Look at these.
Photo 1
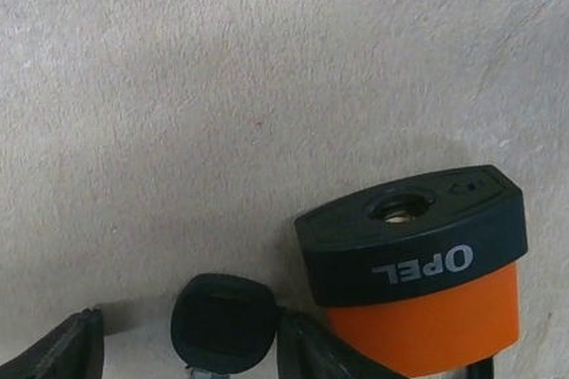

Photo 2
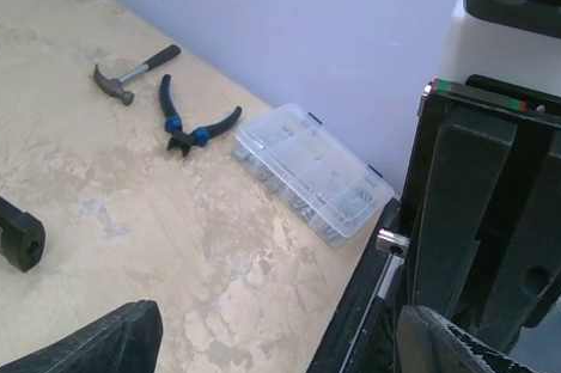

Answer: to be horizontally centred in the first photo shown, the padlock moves left.
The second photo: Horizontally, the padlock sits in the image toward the left.
